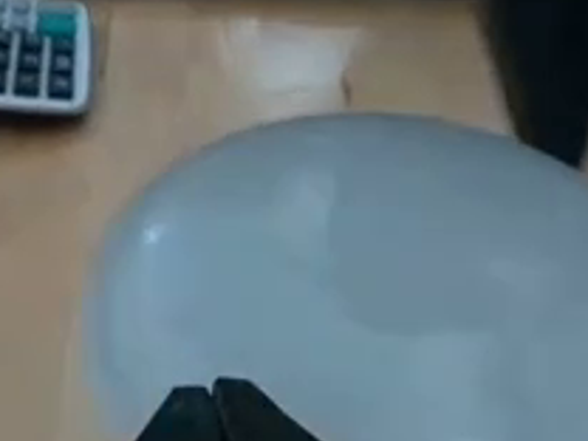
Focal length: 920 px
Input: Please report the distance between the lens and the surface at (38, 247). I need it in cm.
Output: I'd estimate 37.8 cm.
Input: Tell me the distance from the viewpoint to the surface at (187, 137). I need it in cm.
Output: Depth: 45.1 cm.
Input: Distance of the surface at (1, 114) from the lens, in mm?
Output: The camera is 440 mm from the surface at (1, 114).
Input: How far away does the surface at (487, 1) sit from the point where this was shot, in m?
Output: It's 0.176 m away.
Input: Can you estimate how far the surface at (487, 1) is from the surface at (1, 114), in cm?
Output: That's roughly 31.9 cm.
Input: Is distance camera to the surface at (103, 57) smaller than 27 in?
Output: Yes.
